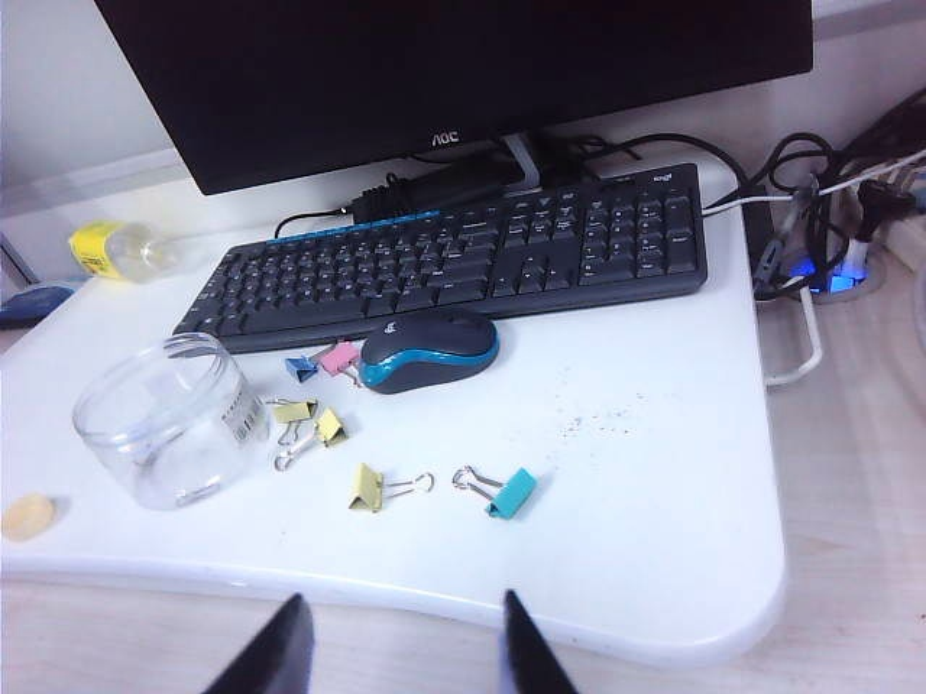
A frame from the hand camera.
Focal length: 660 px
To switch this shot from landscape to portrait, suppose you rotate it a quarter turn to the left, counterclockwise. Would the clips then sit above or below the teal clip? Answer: below
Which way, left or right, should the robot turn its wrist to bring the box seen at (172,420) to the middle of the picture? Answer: left
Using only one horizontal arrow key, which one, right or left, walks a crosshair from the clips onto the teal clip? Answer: right
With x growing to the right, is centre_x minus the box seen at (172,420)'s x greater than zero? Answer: yes
